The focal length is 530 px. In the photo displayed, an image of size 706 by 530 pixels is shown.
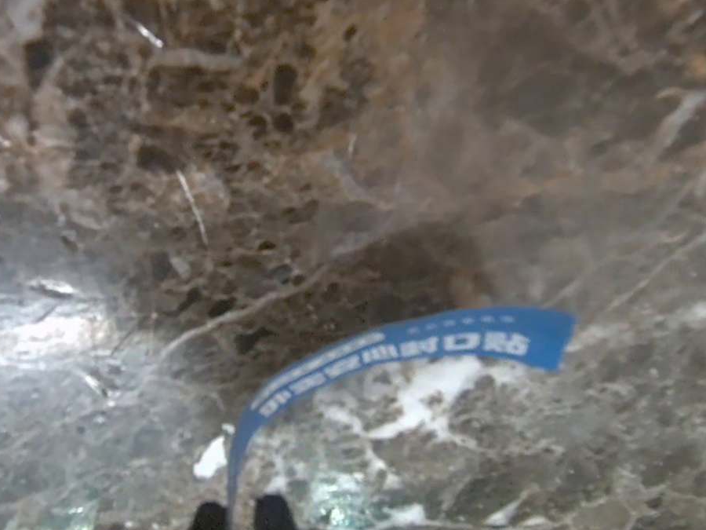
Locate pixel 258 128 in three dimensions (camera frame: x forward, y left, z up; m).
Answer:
(0.082, 0.015, 0.020)

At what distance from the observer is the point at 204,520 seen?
0.09 m

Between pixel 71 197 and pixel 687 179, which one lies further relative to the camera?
pixel 687 179

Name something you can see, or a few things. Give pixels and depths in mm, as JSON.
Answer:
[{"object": "curled blue label", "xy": [410, 346], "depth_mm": 108}]

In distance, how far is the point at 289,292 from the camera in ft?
0.32

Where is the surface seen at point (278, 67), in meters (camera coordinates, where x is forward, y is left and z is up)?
(0.078, 0.012, 0.028)

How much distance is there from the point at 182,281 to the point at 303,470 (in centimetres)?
5.1

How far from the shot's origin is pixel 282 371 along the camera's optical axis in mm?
104

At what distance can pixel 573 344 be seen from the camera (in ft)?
0.39

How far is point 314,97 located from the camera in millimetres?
82

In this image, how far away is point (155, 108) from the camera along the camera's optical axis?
7.6cm

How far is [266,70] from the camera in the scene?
0.08 m

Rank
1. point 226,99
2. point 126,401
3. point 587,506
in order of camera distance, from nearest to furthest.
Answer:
point 226,99
point 126,401
point 587,506

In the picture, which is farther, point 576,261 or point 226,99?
point 576,261

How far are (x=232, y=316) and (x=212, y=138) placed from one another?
0.03m

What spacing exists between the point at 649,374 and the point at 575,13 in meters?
0.07

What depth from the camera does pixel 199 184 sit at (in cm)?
8.3

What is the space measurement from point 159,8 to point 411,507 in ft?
0.37
